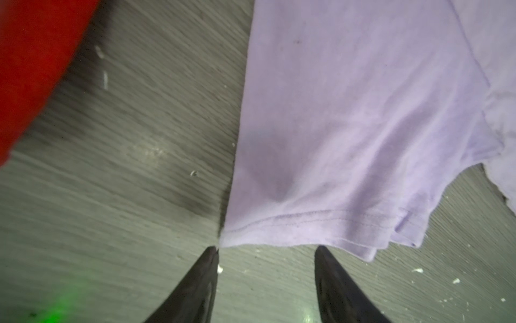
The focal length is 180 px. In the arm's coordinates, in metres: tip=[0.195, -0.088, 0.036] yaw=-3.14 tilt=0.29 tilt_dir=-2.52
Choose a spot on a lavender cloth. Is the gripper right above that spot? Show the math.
Lavender cloth: at (364, 127)
Going straight down, the gripper lands at: (251, 223)
Error right in the image ~ 0.071 m
Error up in the image ~ 0.059 m
Image right, in the arm's axes = (cos(yaw), sin(yaw)) = (cos(-3.14), sin(-3.14)) = (-1.000, -0.002)
Image up, in the arm's axes = (-sin(yaw), cos(yaw)) = (0.002, -1.000)
Move = error right * image right + error up * image up = 0.071 * (-1.000, -0.002) + 0.059 * (0.002, -1.000) = (-0.071, -0.059) m
Target = tip + move = (0.195, -0.088) + (-0.071, -0.059) = (0.124, -0.147) m
Length of the move = sqrt((-0.071)**2 + (-0.059)**2) = 0.092 m
Lined up (within 0.02 m)? 0.092 >= 0.02, so no
